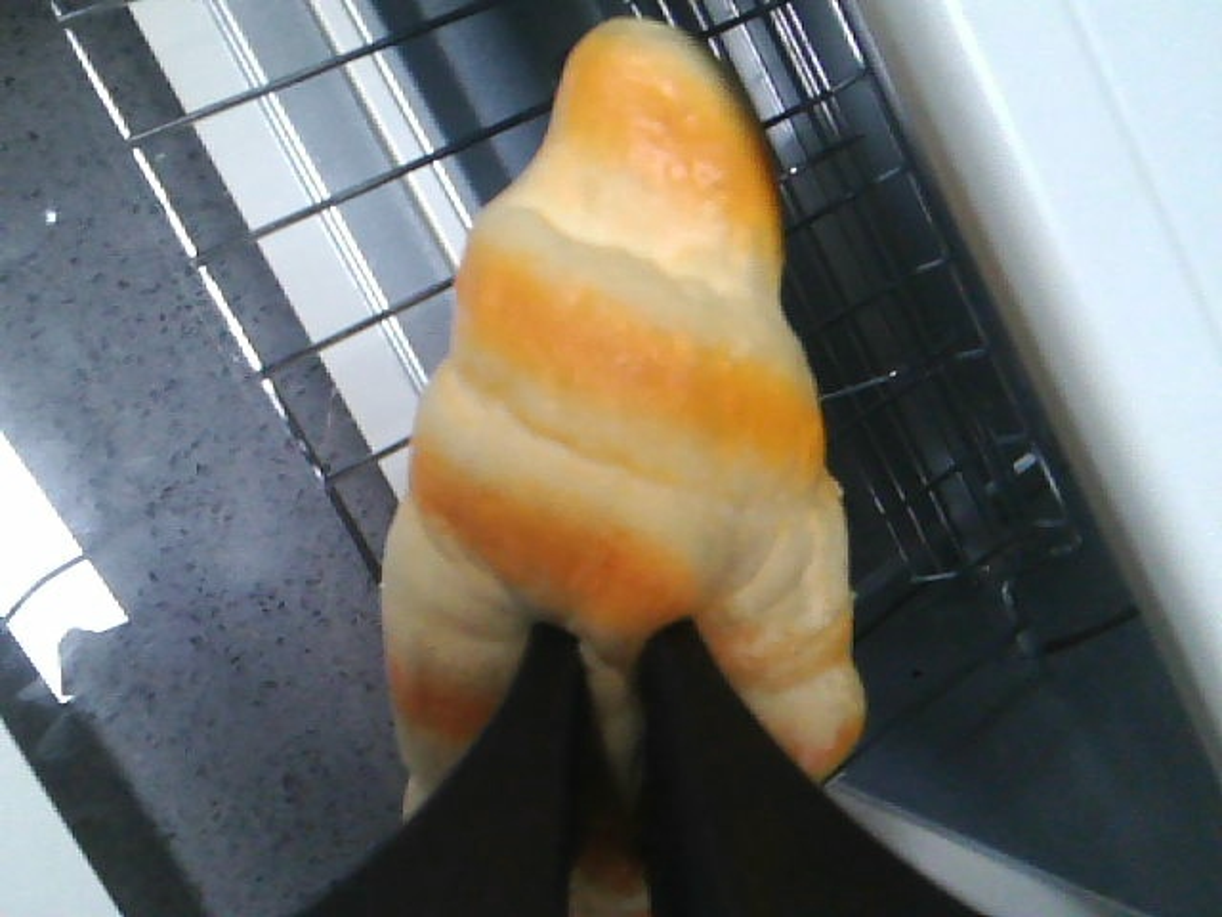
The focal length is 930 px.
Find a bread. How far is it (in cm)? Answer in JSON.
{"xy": [621, 478], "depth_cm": 11.2}
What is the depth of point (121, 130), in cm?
22.0
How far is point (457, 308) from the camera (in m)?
0.125
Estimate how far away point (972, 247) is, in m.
0.095
